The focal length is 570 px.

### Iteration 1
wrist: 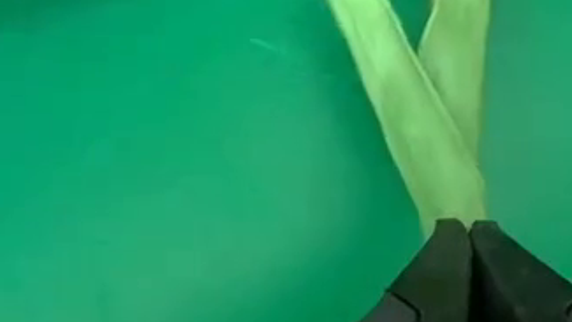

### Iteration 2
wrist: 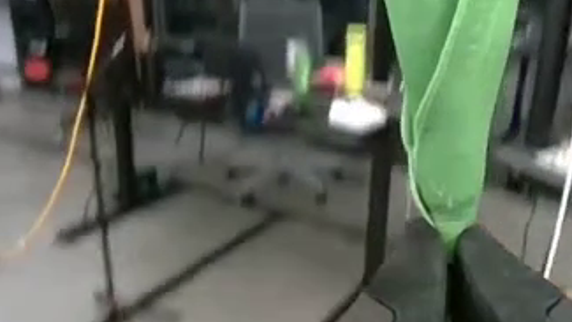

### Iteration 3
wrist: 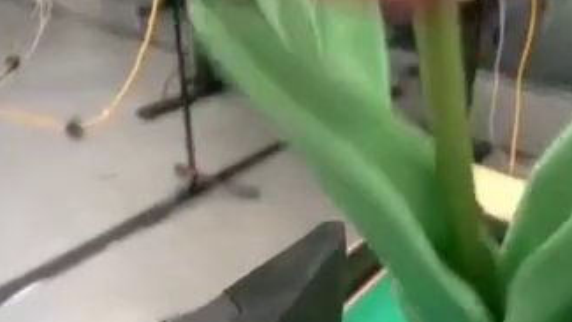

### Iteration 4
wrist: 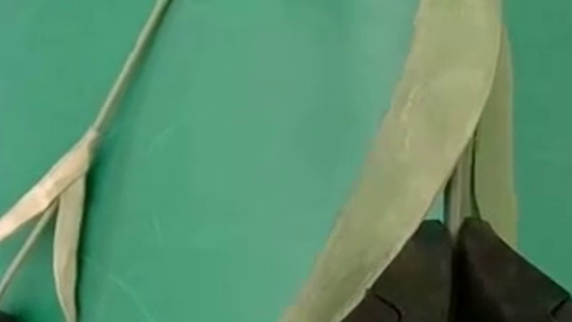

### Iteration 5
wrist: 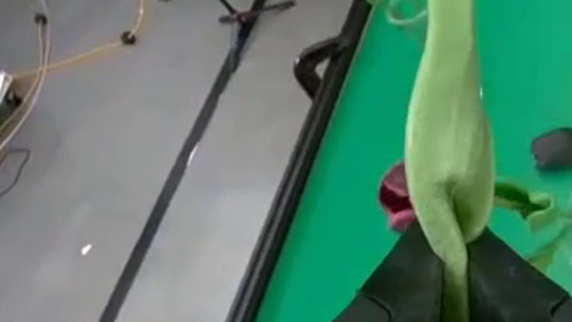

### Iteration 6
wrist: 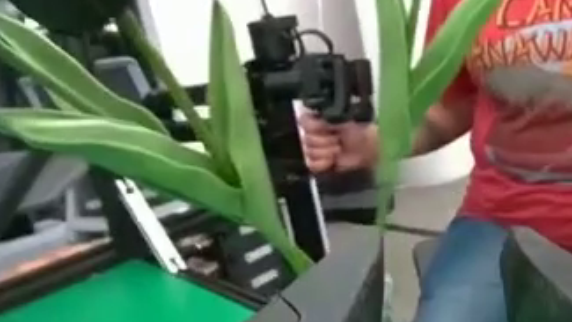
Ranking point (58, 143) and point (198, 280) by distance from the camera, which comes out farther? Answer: point (198, 280)
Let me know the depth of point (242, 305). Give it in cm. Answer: 63.0 cm
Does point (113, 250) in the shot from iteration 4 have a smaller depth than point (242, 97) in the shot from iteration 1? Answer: no
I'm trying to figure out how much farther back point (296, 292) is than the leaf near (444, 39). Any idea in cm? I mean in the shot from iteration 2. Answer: 206.7 cm
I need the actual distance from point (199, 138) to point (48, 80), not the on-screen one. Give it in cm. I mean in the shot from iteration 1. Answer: 4.4 cm
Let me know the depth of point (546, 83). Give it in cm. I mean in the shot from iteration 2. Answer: 94.2 cm
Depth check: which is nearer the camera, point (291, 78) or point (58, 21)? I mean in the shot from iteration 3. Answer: point (291, 78)
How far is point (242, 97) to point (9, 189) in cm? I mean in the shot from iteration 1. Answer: 6.4 cm
